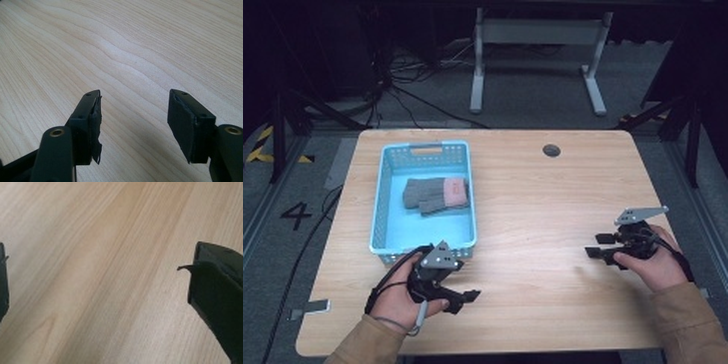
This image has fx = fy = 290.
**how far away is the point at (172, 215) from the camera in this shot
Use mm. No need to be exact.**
210 mm

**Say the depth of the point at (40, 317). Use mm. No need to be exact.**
152 mm

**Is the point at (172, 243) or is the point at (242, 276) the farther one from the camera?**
the point at (172, 243)

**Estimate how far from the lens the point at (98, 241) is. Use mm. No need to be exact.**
184 mm

